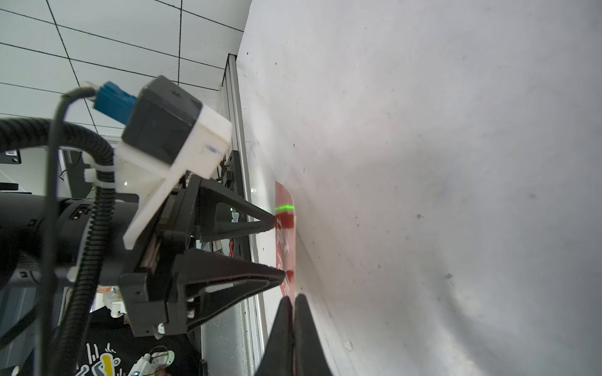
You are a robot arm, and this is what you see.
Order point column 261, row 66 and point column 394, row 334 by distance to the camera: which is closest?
Point column 394, row 334
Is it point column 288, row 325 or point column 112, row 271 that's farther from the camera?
Point column 112, row 271
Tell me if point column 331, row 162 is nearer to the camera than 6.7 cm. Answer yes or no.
No
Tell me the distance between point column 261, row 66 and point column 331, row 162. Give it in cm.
About 19.4 cm
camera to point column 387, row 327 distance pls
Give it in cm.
About 10.9 cm
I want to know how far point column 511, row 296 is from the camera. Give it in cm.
About 7.2 cm
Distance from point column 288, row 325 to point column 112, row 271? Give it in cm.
About 12.5 cm
